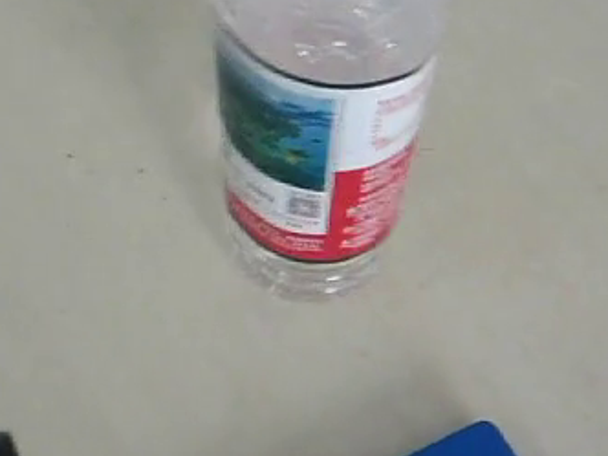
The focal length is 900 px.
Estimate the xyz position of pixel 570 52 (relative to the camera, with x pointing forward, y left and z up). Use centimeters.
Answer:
(43.3, -12.9, 8.5)

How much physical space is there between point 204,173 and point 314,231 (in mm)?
101

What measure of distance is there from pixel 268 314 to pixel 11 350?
88 mm

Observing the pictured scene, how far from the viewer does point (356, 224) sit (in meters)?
0.279

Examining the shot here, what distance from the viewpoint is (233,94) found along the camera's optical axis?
24.3 centimetres

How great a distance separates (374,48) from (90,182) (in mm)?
174

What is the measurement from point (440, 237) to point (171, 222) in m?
0.107

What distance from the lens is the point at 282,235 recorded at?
0.934ft

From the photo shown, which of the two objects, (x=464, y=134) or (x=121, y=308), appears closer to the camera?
(x=121, y=308)

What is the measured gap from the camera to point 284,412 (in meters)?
0.313

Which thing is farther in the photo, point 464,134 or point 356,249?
point 464,134

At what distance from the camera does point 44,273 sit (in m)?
0.335

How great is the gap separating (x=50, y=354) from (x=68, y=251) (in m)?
0.042

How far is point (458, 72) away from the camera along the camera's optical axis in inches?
16.42

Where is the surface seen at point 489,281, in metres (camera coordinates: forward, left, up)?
(0.352, -0.073, -0.021)

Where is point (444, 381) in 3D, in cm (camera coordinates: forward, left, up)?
(32.5, -5.1, -5.6)

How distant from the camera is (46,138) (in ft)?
1.215

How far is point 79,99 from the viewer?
1.257 feet

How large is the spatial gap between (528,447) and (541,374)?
0.099 ft

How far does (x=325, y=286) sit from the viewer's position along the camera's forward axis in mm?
326
